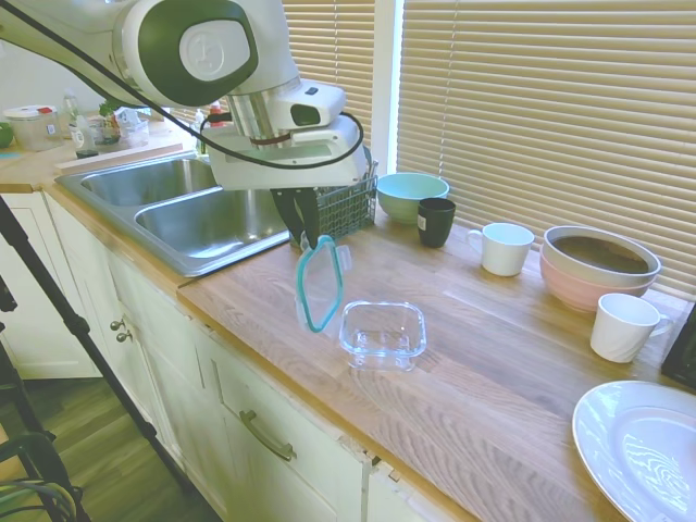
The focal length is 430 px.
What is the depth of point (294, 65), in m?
0.46
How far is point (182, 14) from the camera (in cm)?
34.5
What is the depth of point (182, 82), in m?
0.36
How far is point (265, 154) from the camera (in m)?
0.52
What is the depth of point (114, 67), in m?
0.39
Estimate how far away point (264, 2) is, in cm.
40.7
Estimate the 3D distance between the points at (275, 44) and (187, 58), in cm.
10.7
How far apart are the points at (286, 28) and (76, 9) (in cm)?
19.2
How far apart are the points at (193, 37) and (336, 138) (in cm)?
16.9
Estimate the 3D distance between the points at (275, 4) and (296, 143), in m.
0.14
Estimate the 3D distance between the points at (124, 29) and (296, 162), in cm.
21.0
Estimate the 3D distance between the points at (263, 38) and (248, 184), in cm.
18.2
